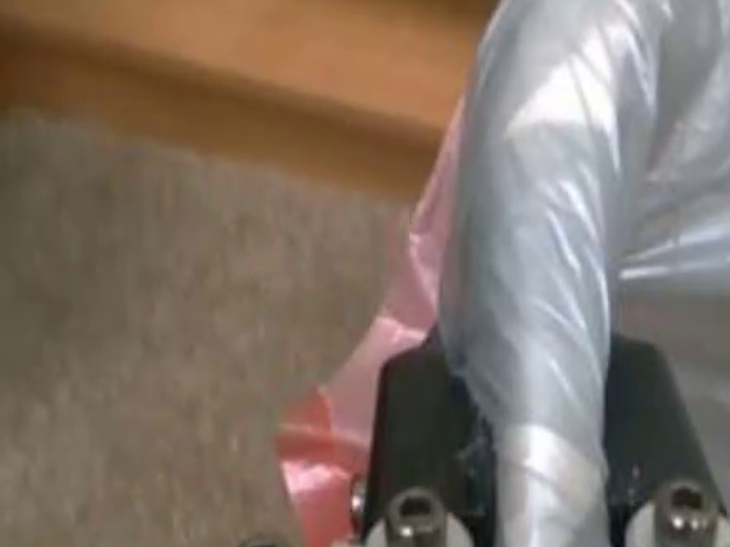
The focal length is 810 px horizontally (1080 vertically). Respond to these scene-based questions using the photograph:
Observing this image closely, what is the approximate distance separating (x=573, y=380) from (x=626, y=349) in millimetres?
24

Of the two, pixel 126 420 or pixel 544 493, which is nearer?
pixel 544 493

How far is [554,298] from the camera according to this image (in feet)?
0.368

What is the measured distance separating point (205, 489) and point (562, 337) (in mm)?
359

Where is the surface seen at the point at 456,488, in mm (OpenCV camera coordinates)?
(12, 22, 107)

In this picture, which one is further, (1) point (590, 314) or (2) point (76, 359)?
(2) point (76, 359)

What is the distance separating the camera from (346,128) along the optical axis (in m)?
0.517

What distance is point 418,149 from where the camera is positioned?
20.51 inches

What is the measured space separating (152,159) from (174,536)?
188 mm

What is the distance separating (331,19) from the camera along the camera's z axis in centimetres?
53.3

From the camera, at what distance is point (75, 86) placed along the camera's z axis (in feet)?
1.689

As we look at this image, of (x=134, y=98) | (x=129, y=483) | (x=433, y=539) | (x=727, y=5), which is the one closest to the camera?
(x=433, y=539)

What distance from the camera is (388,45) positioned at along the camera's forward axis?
53.1cm

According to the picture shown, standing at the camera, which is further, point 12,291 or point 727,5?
point 12,291

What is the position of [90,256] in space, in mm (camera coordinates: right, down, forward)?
(-159, -7, 489)

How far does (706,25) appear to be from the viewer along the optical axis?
0.445ft

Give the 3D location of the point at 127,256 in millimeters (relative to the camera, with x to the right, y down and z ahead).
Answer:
(-139, -7, 493)

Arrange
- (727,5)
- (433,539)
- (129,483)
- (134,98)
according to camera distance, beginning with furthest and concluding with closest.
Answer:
(134,98) → (129,483) → (727,5) → (433,539)

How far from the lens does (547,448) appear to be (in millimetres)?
104

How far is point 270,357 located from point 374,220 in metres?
0.103

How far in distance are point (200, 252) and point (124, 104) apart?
8.7cm

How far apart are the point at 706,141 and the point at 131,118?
1.429 ft

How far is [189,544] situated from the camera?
428mm
